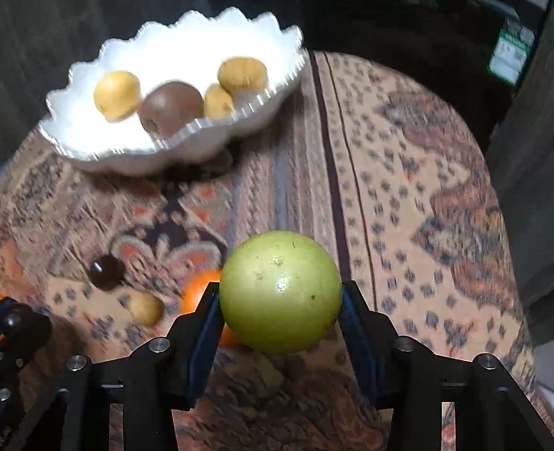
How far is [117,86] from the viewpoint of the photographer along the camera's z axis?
0.258 metres

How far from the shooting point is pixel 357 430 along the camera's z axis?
13.8cm

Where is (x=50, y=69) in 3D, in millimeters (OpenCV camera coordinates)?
(-398, -264, 340)

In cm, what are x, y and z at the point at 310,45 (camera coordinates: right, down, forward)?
(5.7, -31.3, 44.1)

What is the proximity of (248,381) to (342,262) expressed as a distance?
3.98 inches

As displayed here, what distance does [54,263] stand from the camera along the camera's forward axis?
201 mm

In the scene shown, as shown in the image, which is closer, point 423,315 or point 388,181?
point 423,315

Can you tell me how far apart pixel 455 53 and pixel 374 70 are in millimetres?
124

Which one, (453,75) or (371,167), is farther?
(453,75)

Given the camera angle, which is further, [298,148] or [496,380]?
[298,148]

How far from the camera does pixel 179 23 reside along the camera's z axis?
321 mm

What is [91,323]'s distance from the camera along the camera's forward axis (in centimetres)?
17.6

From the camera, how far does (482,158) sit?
251mm

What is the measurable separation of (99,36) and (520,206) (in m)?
0.817

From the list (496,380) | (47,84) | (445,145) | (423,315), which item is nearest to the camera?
(496,380)

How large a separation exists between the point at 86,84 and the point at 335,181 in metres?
0.314

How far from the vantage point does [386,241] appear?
206 millimetres

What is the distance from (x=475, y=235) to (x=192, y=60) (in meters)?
0.376

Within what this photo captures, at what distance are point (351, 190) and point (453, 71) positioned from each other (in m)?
0.278

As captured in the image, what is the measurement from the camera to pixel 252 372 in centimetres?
16.3

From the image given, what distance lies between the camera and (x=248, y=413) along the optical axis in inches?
5.83

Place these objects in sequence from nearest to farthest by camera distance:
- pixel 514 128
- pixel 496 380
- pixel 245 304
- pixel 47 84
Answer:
1. pixel 496 380
2. pixel 245 304
3. pixel 514 128
4. pixel 47 84

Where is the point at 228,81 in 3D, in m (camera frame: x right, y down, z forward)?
(-0.047, -0.137, 0.253)
